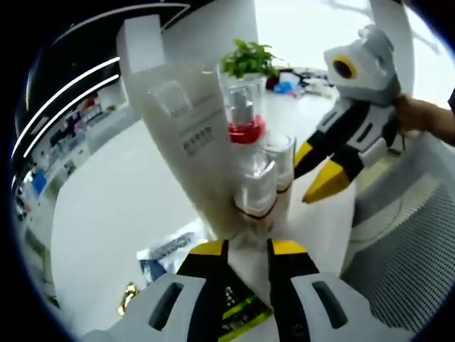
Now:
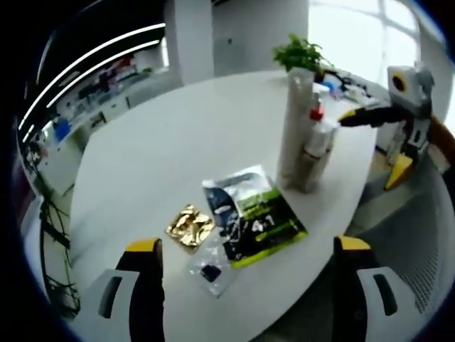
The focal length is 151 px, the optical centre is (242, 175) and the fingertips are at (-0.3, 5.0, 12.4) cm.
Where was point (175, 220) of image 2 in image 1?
[123, 300]
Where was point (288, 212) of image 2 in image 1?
[240, 288]
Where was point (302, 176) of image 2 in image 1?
[250, 236]
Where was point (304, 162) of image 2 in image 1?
[245, 221]
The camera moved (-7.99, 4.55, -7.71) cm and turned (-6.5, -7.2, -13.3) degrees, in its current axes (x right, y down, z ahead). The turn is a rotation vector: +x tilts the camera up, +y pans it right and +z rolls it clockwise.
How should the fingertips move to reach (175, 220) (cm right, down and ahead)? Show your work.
Same point in image 1: (123, 300)
Lens distortion: too large to triangulate
Depth by eye ≈ 21.7 cm
Right of the camera ≈ -10.6 cm
Down from the camera ≈ 7.2 cm
From the fingertips = (right, down, depth) − fingertips = (-10.6, 7.2, 21.7) − (-0.3, 5.0, 12.4) = (-10.3, 2.2, 9.3) cm
Between the fingers? no
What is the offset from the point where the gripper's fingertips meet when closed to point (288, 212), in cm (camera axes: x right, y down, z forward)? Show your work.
Same point in image 1: (240, 288)
Lens distortion: too large to triangulate
Depth by eye ≈ 21.9 cm
Right of the camera ≈ 7.0 cm
Down from the camera ≈ 5.7 cm
From the fingertips = (right, down, depth) − fingertips = (7.0, 5.7, 21.9) − (-0.3, 5.0, 12.4) = (7.3, 0.7, 9.5) cm
Between the fingers? no
